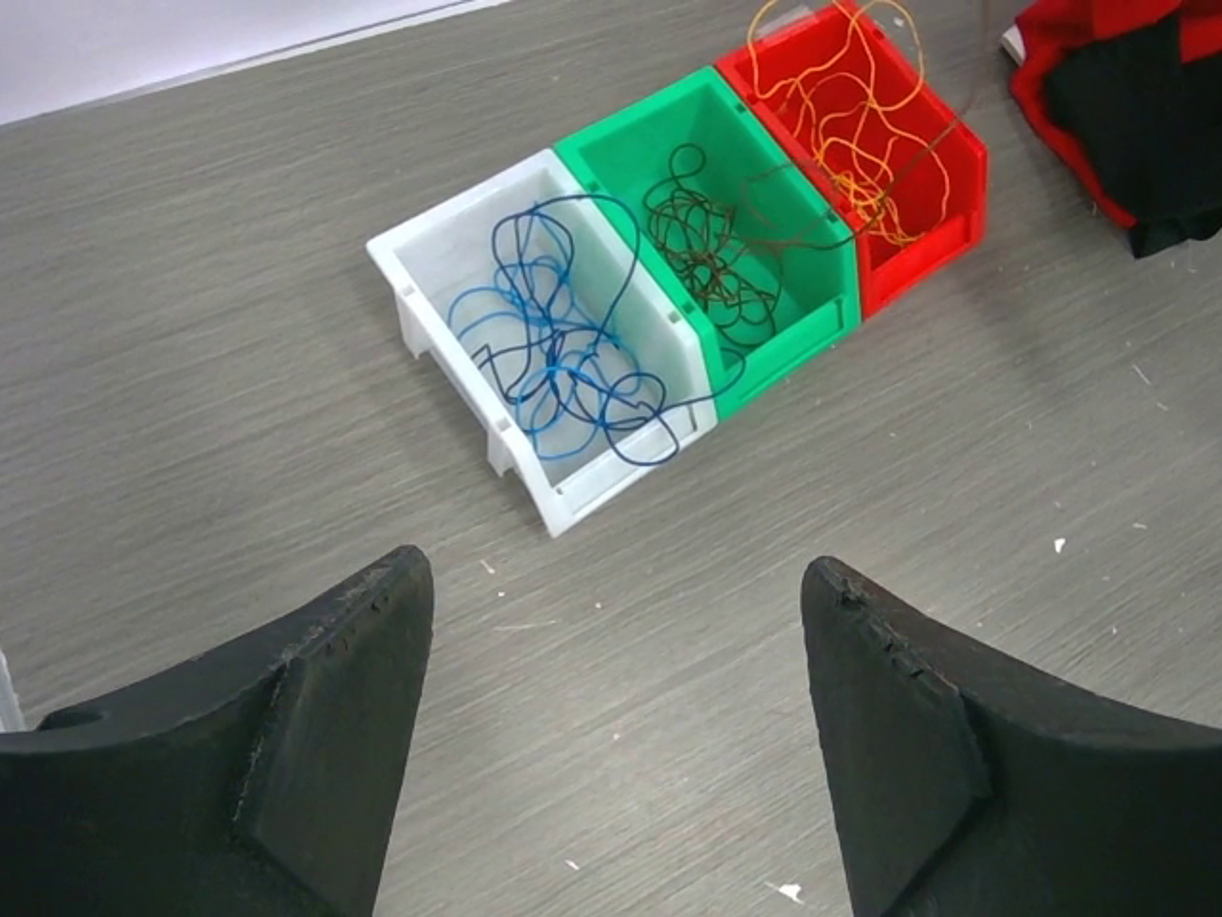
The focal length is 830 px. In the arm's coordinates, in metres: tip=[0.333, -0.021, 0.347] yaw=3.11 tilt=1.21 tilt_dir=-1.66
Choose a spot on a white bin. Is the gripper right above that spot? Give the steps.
White bin: at (432, 253)
Going straight down, the gripper lands at: (533, 686)
Gap right in the image ≈ -0.067 m
Gap up in the image ≈ 0.228 m
Image right, in the arm's axes = (cos(yaw), sin(yaw)) = (cos(3.11), sin(3.11)) = (-1.000, 0.032)
Image up, in the arm's axes = (-sin(yaw), cos(yaw)) = (-0.032, -1.000)
Move = gap right × image right + gap up × image up = -0.067 × (-1.000, 0.032) + 0.228 × (-0.032, -1.000) = (0.060, -0.230) m
Target = tip + move = (0.333, -0.021) + (0.060, -0.230) = (0.393, -0.251) m
Length of the move = √(0.060² + (-0.230)²) = 0.238 m
Lined up (within 0.02 m)? 0.238 ≥ 0.02, so no
